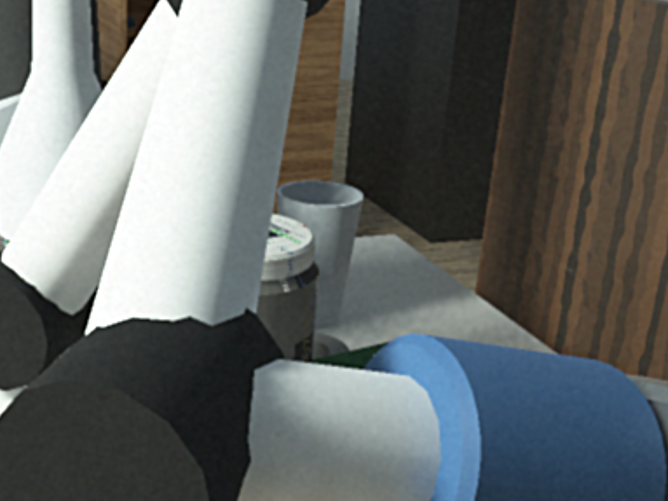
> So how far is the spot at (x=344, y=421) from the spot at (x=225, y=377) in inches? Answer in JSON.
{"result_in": 1.3}
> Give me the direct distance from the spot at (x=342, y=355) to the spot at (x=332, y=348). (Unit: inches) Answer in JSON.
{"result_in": 1.5}
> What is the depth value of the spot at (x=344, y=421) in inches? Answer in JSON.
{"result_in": 9.7}
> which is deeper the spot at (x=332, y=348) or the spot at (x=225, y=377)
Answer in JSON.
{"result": "spot at (x=332, y=348)"}
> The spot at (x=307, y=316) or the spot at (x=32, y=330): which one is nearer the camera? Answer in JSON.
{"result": "spot at (x=32, y=330)"}
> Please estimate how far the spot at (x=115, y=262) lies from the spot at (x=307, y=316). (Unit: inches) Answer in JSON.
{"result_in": 12.4}
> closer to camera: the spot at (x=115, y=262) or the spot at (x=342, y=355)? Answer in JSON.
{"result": "spot at (x=115, y=262)"}
